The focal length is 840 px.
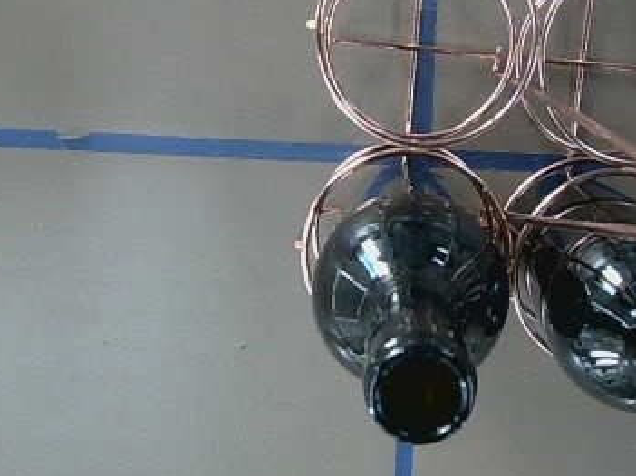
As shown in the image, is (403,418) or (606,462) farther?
(606,462)

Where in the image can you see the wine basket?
(530, 42)

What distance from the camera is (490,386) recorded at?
46.3cm

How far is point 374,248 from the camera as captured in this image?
285mm

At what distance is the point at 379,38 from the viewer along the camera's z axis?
1.424ft

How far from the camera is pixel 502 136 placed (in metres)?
0.44

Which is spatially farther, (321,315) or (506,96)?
(506,96)

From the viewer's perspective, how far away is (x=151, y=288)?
1.543 feet

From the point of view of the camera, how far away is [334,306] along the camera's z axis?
0.29m

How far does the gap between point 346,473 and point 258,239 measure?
144mm

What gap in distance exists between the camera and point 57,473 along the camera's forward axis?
496mm

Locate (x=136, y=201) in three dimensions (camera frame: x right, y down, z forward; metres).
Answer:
(-0.095, -0.019, 0.462)

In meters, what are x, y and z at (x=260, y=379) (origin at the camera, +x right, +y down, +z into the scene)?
(-0.032, 0.079, 0.474)

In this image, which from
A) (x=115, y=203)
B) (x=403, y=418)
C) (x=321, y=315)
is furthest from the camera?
(x=115, y=203)

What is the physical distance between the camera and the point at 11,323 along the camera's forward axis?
0.48 m

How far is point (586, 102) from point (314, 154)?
14.7cm

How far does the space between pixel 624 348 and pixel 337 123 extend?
0.719ft

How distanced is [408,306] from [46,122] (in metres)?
0.29
